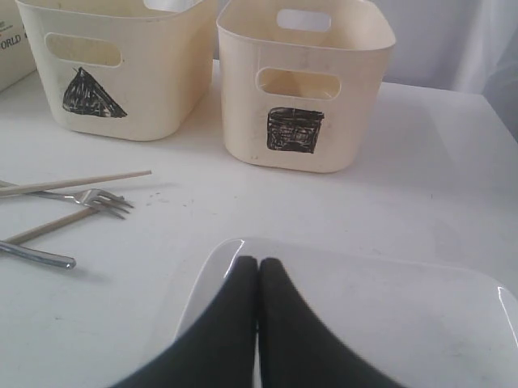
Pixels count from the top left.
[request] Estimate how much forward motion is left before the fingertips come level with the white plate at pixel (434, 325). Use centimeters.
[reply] 14.5 centimeters.
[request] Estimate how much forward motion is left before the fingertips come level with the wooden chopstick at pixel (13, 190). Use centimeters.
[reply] 27.0 centimeters.
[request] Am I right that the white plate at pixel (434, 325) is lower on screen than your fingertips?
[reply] Yes.
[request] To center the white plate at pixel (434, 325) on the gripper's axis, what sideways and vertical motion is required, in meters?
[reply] Right: 0.136 meters / down: 0.142 meters.
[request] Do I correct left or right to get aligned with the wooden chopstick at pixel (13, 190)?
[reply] Left.
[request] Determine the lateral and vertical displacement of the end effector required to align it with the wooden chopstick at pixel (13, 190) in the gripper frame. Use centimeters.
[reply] Left: 23.9 centimeters / down: 8.1 centimeters.
